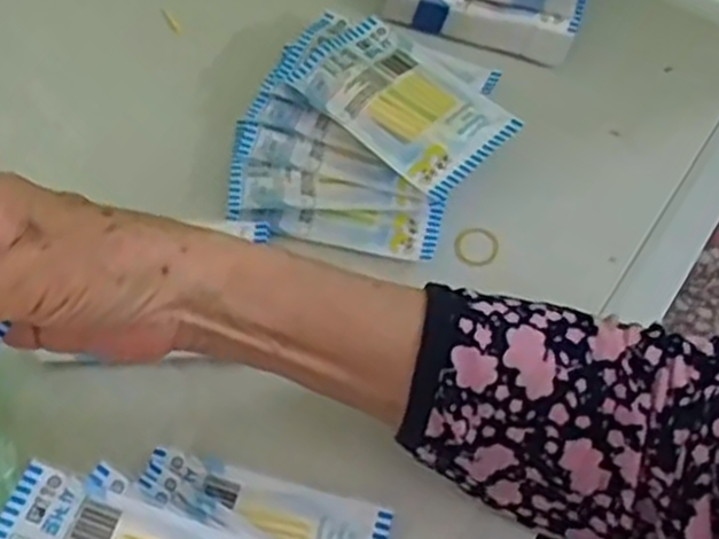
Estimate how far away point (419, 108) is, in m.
0.447
